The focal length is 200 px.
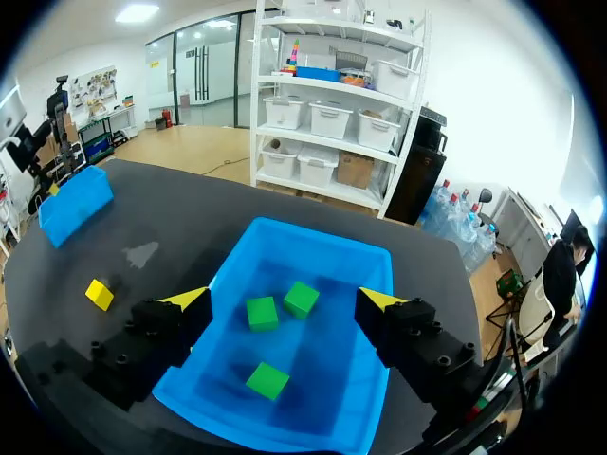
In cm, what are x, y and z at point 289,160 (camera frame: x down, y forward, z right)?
(-45.3, 145.3, -1.2)

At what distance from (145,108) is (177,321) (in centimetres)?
480.2

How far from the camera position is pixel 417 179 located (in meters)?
1.272

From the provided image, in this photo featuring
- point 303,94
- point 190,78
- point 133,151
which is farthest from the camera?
point 190,78

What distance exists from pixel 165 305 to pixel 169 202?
35.9cm

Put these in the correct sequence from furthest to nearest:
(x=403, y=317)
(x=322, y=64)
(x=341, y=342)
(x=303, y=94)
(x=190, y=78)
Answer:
(x=190, y=78), (x=303, y=94), (x=322, y=64), (x=341, y=342), (x=403, y=317)

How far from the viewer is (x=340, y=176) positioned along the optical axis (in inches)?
60.58

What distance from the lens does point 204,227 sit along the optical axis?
0.323 meters

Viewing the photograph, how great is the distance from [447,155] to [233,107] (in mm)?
3088

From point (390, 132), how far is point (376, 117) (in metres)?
0.136

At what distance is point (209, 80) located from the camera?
8.433 ft

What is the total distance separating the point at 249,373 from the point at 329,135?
136.9 centimetres

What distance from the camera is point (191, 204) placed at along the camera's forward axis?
366 mm

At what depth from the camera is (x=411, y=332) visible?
0.208 feet

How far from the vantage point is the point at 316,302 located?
234 millimetres

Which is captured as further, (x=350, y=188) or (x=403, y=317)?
(x=350, y=188)

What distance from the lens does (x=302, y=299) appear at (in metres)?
0.204

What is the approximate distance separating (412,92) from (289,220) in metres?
1.326

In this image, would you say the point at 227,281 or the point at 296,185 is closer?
the point at 227,281

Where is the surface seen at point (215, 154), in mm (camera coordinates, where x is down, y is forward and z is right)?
(-816, 2216, -915)

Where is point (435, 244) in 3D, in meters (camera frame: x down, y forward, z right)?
(0.048, 0.341, 0.304)

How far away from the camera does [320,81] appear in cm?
104.5

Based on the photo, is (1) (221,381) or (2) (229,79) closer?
(1) (221,381)
